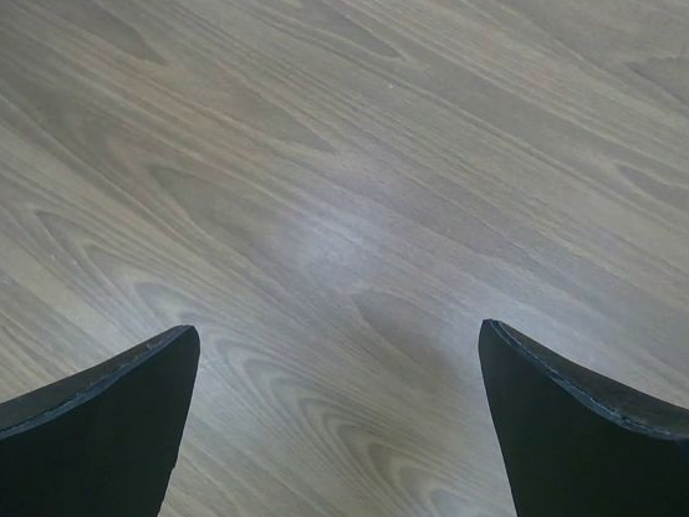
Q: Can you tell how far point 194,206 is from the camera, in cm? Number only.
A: 30.9
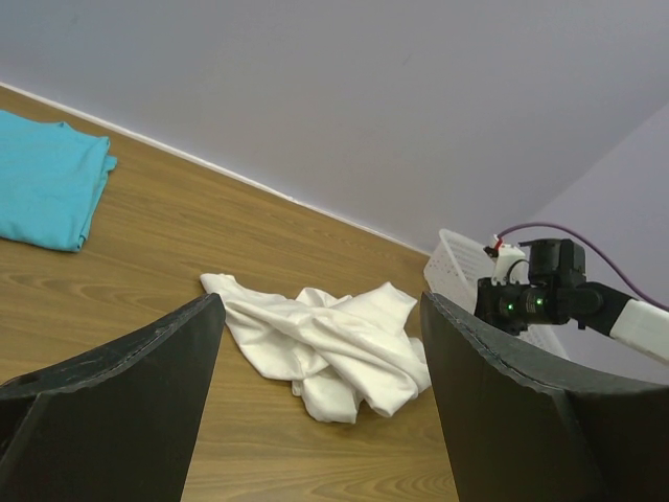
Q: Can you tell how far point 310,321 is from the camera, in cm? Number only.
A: 52.1
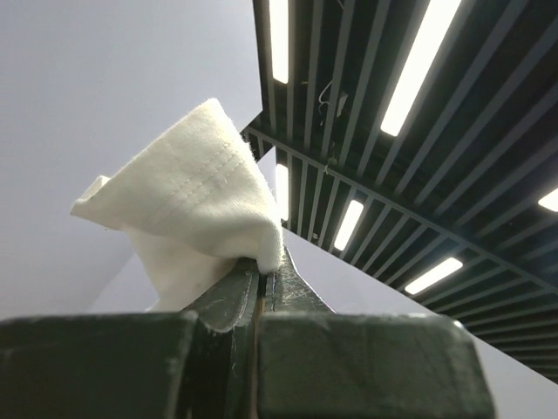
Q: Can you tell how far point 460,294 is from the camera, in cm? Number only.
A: 339.8
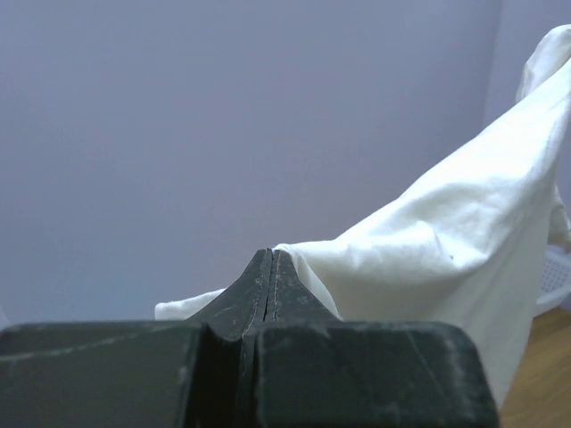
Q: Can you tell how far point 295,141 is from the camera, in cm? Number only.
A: 77.6
